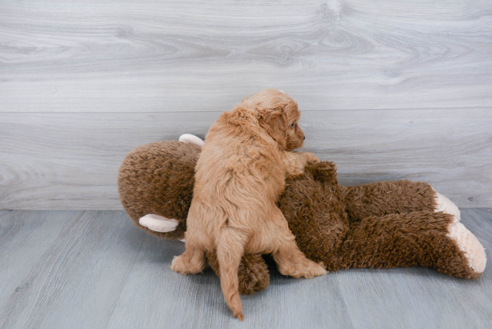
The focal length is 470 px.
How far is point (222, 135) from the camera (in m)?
0.72
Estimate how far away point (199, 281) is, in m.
0.76
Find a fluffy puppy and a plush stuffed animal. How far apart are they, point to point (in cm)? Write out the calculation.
Fluffy puppy: at (247, 191), depth ≈ 68.7 cm
Plush stuffed animal: at (311, 217), depth ≈ 75.2 cm
Offset in the image plane ≈ 11.4 cm
Depth offset = 75.2 - 68.7 = 6.5 cm
Distance = √(offset in the image plane² + depth offset²) = √(11.4² + 6.5²) = 13.1 cm
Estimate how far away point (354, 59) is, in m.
0.84
